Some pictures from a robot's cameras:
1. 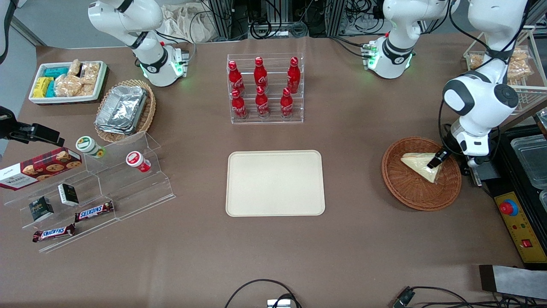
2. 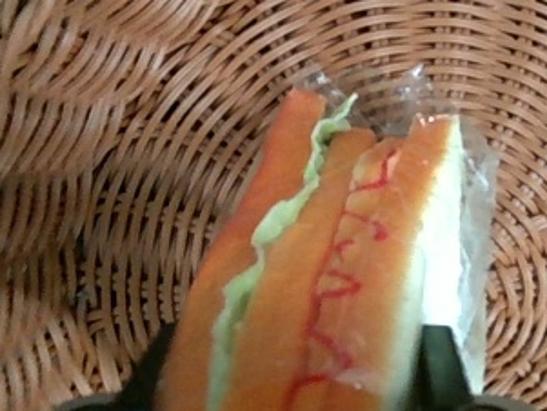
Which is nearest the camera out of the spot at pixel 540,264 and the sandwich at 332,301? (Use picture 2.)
sandwich at 332,301

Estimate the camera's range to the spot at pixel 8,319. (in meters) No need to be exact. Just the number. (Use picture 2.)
0.21

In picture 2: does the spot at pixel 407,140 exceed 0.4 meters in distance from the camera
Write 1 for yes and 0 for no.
0

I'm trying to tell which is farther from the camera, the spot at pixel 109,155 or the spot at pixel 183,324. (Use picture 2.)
spot at pixel 109,155

